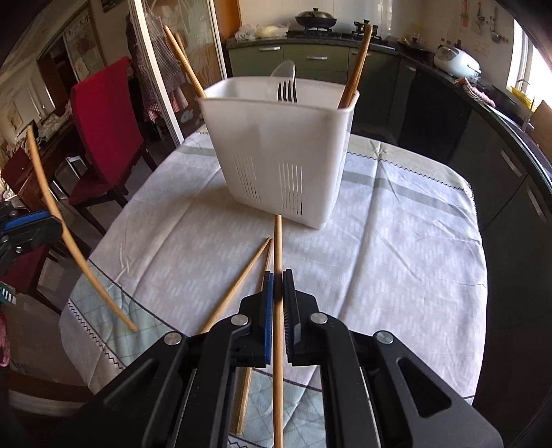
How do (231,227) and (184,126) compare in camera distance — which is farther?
(184,126)

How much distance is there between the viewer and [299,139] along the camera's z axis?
0.518ft

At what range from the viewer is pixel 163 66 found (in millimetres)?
745

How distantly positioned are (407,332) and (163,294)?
0.937ft

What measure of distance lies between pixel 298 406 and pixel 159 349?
0.555ft

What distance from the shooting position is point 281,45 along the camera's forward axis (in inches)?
42.77

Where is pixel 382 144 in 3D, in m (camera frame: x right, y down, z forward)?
(0.211, -0.163, 0.355)

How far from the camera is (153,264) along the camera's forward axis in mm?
250

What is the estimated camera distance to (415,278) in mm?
208

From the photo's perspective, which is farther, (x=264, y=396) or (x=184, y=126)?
(x=184, y=126)

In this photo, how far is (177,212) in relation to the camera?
298mm

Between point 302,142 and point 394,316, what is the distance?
19.9 cm

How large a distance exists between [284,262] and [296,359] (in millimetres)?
171

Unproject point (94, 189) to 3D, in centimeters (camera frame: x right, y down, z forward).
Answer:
(-94.5, -20.3, 80.6)

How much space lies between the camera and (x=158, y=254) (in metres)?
0.258

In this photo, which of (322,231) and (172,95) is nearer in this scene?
(322,231)

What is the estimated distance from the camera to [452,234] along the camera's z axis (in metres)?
0.232
